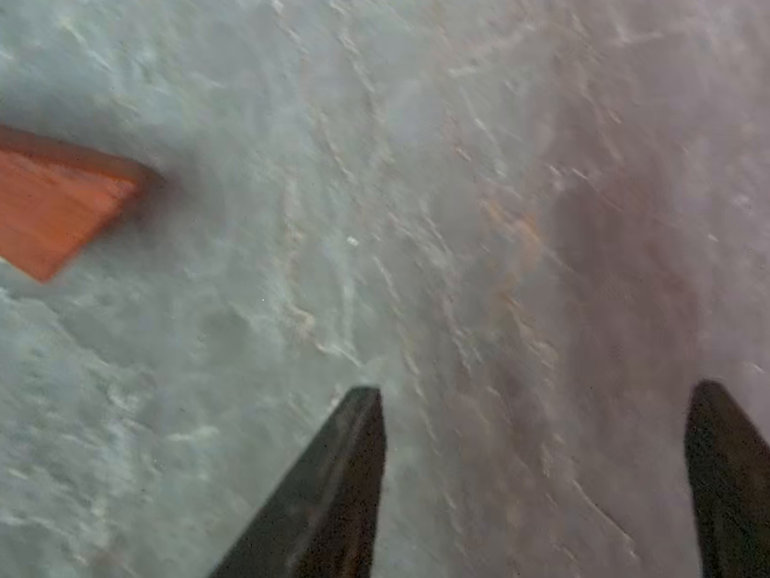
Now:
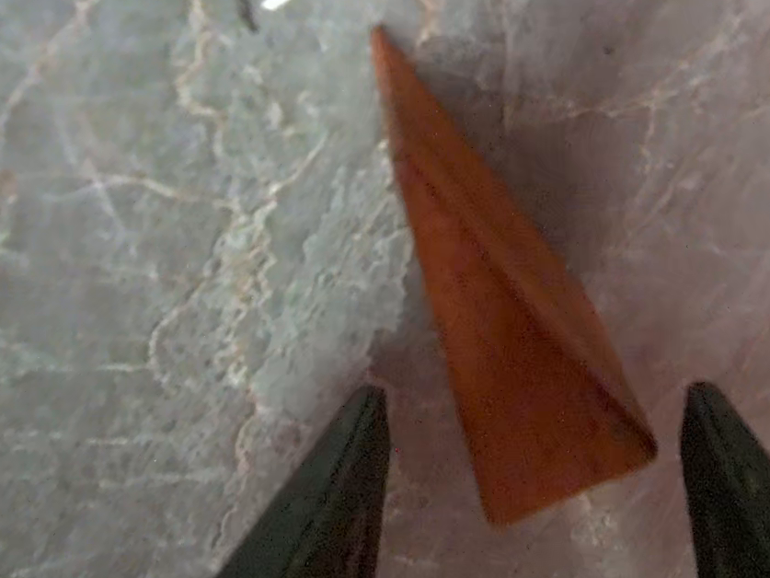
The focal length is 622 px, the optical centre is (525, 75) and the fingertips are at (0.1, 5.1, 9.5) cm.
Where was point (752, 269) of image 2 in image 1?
[262, 82]
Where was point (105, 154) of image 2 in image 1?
out of view
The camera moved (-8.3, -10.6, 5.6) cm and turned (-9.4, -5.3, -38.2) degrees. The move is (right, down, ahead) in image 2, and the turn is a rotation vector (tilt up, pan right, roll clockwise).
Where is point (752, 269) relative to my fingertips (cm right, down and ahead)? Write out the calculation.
Same point in image 1: (262, 82)
Lens distortion: small
With the camera's turn undone = (262, 82) rotated by (9.4, 5.3, 38.2) degrees = (401, -159)
Shift in y = -159 - 269 = -428 px
Pixels from centre = -159 - 75 = -234 px
Depth = (focal length * move down - pixels from centre * move ahead) / shift = (622 * (-10.6) - (-234) * 5.6) / (-428) = (-6593.2 - (-1310.4)) / (-428) = -5282.8 / (-428) = 12.3 cm
Right of the camera ≈ 4.5 cm
Down from the camera ≈ 3.6 cm
From the fingertips = (right, down, depth) - fingertips = (4.5, 3.6, 12.3) - (0.1, 5.1, 9.5) = (4.4, -1.5, 2.8) cm
Between the fingers? no
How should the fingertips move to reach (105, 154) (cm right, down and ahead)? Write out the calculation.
Same point in image 1: out of view, so can't triangulate
Depth by eye ≈ 7.8 cm
Right of the camera = (x - centre x) * depth / focal length = (105 - 525) * 7.8 / 622 = -5.3 cm
Down from the camera = (y - centre y) * depth / focal length = (154 - 75) * 7.8 / 622 = 1.0 cm
From the fingertips = (right, down, depth) - fingertips = (-5.3, 1.0, 7.8) - (0.1, 5.1, 9.5) = (-5.4, -4.1, -1.7) cm
Between the fingers? no
